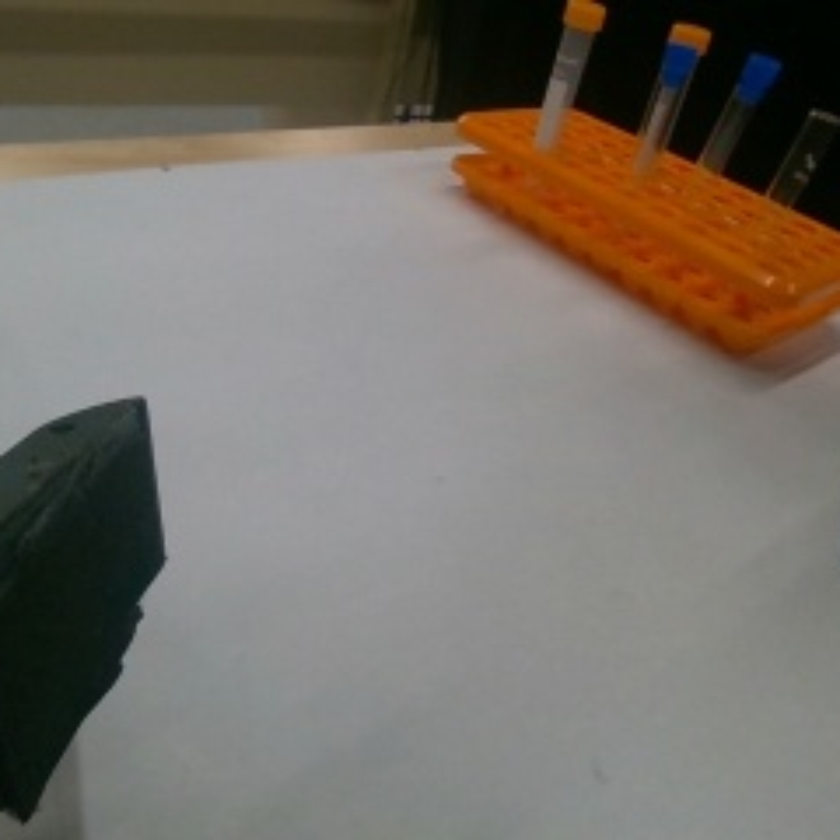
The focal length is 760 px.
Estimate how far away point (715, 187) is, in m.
0.47
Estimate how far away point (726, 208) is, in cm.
44.3
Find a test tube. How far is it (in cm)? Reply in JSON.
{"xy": [687, 40], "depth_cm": 40.5}
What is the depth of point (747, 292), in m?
0.37
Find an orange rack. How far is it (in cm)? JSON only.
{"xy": [736, 264], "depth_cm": 37.8}
